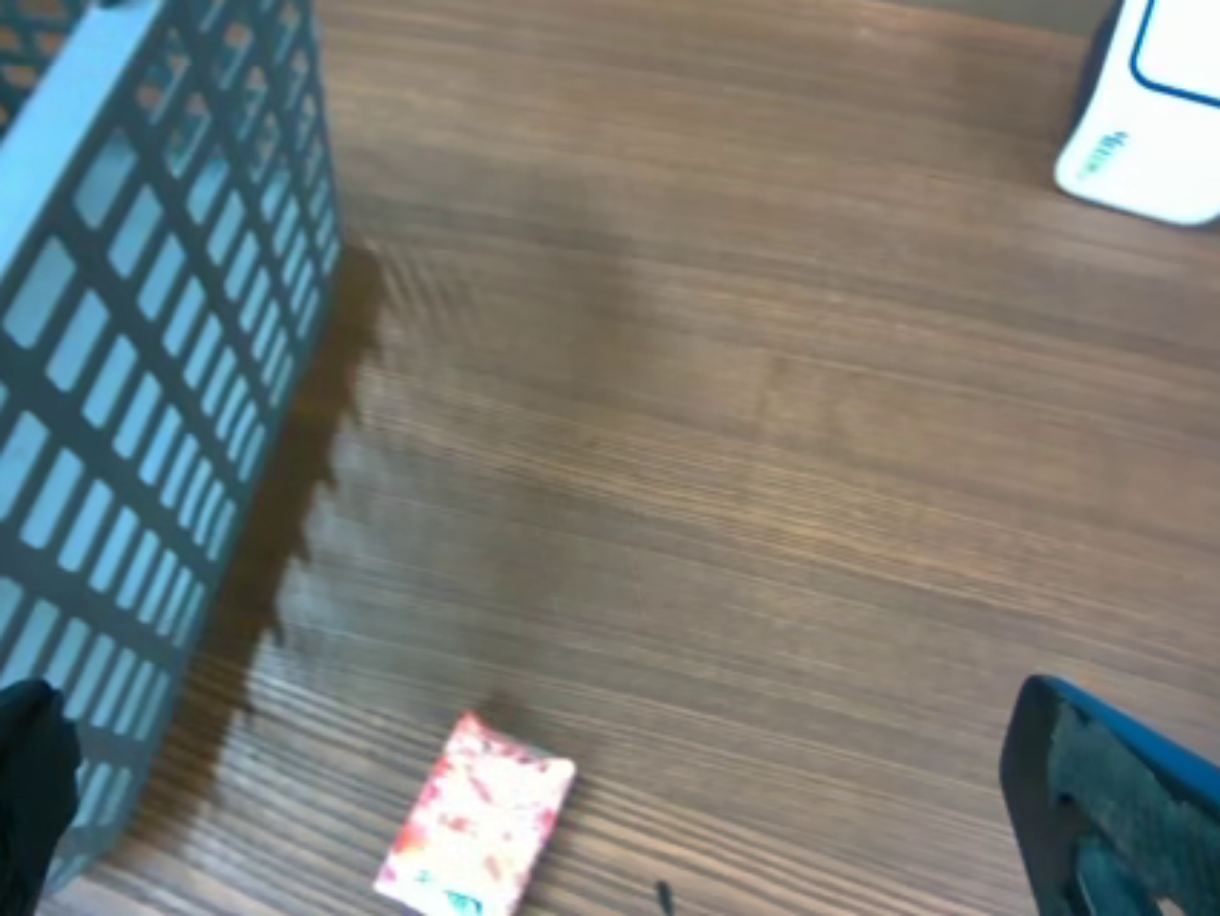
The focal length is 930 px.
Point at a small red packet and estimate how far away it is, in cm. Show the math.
Position in the image: (477, 816)
Endpoints: (417, 798), (538, 858)
Size in pixels = √((538 - 417)² + (858 - 798)²) = 135 px
True size ≈ 5.1 cm
Depth = focal length · true size / size in pixels = 930 · 5.1 / 135 = 35.1 cm
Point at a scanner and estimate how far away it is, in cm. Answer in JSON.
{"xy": [1186, 78], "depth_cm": 47.5}
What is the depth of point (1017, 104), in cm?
55.7
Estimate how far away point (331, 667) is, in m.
0.409
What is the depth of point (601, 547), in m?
0.434
